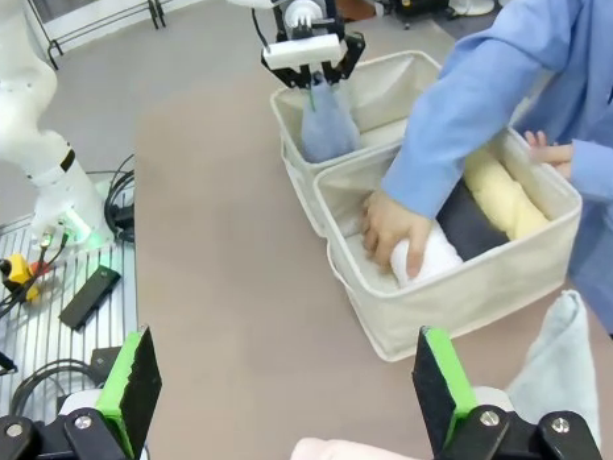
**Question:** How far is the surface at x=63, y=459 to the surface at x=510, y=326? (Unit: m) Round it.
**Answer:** approx. 0.58 metres

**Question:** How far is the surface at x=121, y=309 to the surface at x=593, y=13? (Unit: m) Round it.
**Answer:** approx. 0.93 metres

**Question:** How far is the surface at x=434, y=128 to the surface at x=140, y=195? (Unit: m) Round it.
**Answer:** approx. 0.57 metres

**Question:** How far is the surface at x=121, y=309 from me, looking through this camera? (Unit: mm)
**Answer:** approx. 885 millimetres

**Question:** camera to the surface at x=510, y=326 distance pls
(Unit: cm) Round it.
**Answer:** approx. 57 centimetres

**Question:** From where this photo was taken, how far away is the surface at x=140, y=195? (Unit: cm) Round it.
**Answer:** approx. 87 centimetres

